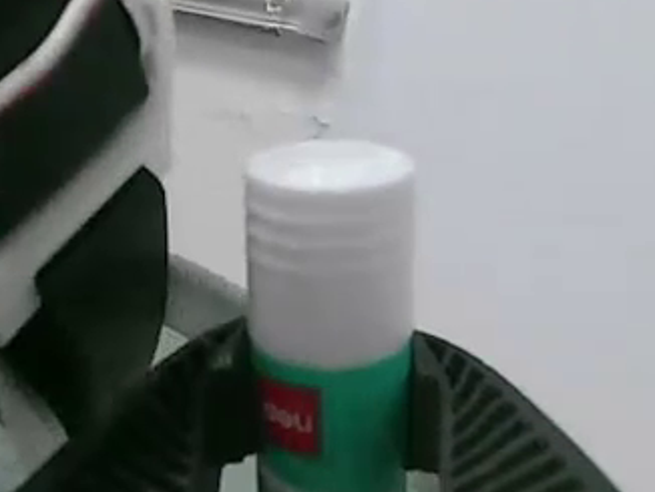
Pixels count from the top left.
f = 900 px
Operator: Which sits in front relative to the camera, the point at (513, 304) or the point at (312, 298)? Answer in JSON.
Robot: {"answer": "point at (312, 298)"}
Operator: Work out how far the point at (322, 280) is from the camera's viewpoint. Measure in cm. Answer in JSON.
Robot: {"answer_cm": 11.2}
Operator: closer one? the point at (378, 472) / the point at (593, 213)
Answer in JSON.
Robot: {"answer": "point at (378, 472)"}
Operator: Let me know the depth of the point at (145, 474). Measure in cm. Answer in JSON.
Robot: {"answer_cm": 9.5}
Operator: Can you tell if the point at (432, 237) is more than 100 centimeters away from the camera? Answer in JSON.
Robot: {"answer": false}
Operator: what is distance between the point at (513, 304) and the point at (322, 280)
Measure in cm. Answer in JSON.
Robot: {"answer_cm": 43.6}
